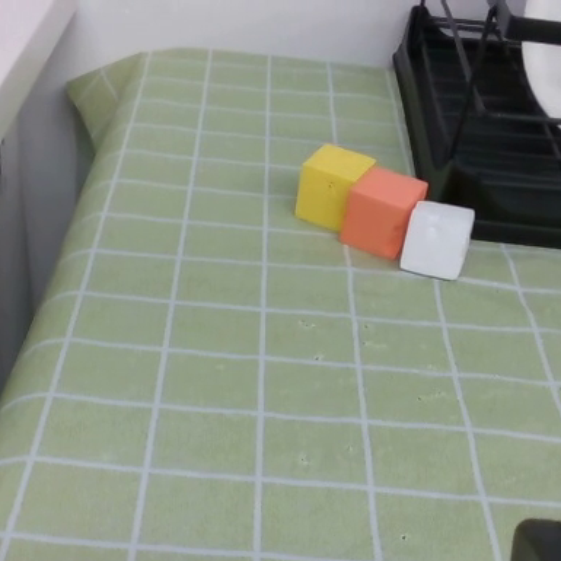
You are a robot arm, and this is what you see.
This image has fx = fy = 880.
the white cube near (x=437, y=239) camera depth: 0.489 m
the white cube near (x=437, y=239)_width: 0.035 m
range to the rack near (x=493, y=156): 0.584 m
